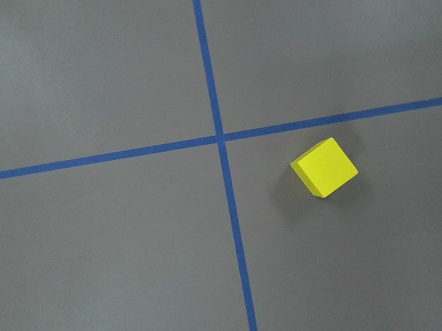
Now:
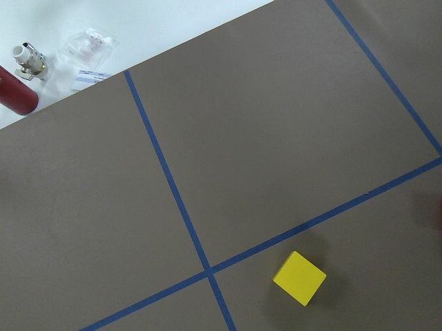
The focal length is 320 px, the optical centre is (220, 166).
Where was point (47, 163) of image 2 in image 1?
out of view
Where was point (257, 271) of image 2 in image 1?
[276, 151]
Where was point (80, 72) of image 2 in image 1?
out of view
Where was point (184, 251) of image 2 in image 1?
[198, 108]
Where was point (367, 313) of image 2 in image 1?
[379, 223]
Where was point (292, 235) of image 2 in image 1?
[326, 123]
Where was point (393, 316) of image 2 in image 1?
[404, 233]
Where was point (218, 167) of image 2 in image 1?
[264, 20]
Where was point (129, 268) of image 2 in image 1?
[129, 109]
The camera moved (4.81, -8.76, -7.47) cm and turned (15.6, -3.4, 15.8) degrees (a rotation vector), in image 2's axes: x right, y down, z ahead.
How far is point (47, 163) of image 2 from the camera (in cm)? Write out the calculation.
Same point in image 1: out of view, so can't triangulate
Estimated depth ≈ 57.2 cm
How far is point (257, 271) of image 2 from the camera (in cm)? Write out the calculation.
Same point in image 1: (276, 151)
Lens distortion: small
Without the rotation = (276, 151) rotated by (-15.6, 3.4, -15.8) degrees = (303, 221)
Disparity in y = 221 - 271 = -50 px
Pixels from centre = 221 - 166 = 55 px
Depth = (focal length · move down - pixels from centre · move ahead) / disparity = (320 · (-8.76) - 55 · (-7.47)) / (-50) = (-2803.2 - (-410.85)) / (-50) = -2392.35 / (-50) = 47.8 cm
